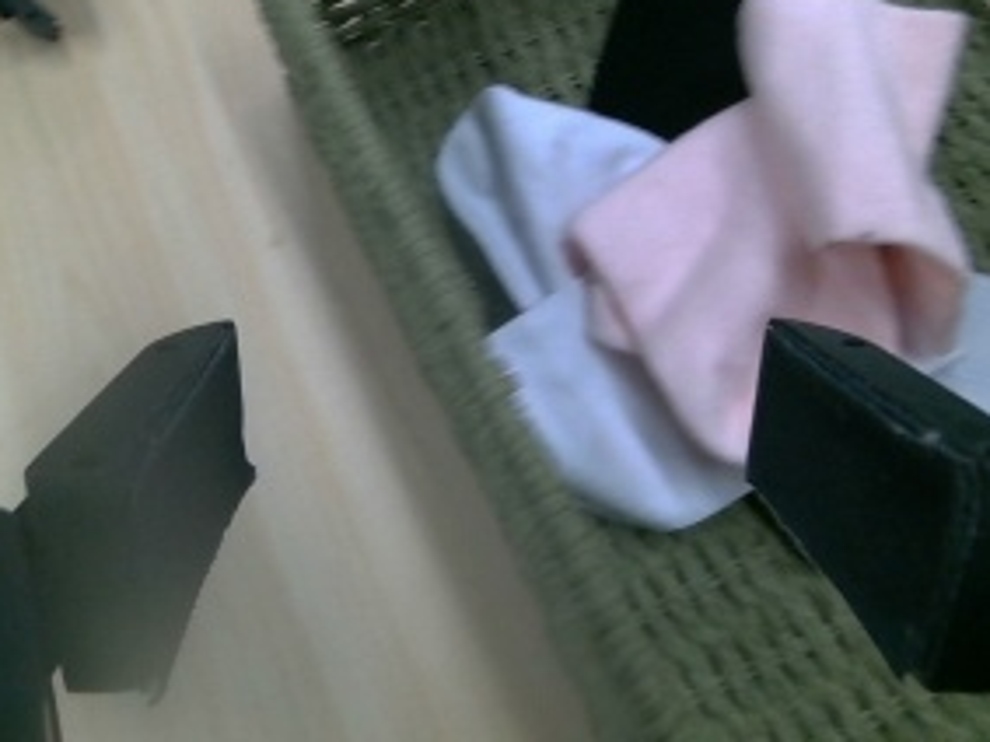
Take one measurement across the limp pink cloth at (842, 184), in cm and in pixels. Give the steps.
Real size ≈ 13.2 cm
Edges: (672, 403), (966, 25)
Apparent size = √((966 - 672)² + (403 - 25)²) = 479 px
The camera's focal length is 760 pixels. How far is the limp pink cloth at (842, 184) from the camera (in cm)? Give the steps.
Depth = focal length · real size / apparent size = 760 · 13.2 / 479 = 20.9 cm
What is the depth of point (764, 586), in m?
0.230
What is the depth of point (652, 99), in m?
0.278
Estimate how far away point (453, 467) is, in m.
0.255
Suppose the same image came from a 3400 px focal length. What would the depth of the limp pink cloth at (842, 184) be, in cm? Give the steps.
Depth = focal length · real size / apparent size = 3400 · 13.2 / 479 = 93.7 cm
